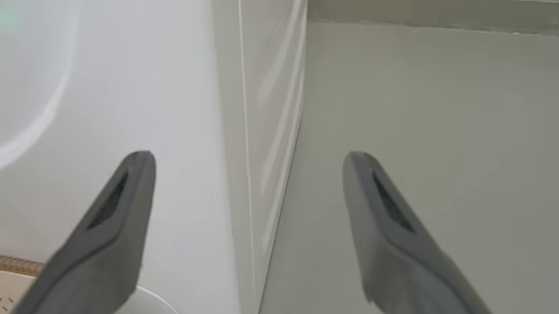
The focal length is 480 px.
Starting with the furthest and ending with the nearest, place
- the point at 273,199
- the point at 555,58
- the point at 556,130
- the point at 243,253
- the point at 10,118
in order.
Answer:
the point at 555,58 > the point at 556,130 > the point at 273,199 > the point at 243,253 > the point at 10,118

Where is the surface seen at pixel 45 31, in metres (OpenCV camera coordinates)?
(-0.138, -0.074, 0.263)

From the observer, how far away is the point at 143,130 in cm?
28.0

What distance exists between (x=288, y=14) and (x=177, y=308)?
12.10 inches

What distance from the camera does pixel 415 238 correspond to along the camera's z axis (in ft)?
0.28

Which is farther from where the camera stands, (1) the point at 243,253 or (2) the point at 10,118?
(1) the point at 243,253

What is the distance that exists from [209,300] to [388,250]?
33.9 cm

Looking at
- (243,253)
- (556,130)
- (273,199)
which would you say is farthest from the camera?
(556,130)

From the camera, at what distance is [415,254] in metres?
0.08

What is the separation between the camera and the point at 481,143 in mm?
751

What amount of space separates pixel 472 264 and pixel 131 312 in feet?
1.28

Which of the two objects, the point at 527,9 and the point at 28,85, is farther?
the point at 527,9

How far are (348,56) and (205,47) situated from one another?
0.75 m

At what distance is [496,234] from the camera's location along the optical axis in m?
0.62

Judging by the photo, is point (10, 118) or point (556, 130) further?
point (556, 130)

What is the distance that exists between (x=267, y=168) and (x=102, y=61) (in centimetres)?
23.3

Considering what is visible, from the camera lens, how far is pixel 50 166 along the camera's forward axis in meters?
0.32

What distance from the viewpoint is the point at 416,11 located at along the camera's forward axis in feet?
3.35

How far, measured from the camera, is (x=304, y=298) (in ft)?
1.81

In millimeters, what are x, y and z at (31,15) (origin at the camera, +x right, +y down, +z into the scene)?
(-144, -82, 258)

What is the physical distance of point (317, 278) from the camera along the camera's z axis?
569 millimetres

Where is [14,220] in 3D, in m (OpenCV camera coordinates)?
(-0.217, 0.052, 0.371)

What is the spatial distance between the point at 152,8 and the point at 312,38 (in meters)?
0.81
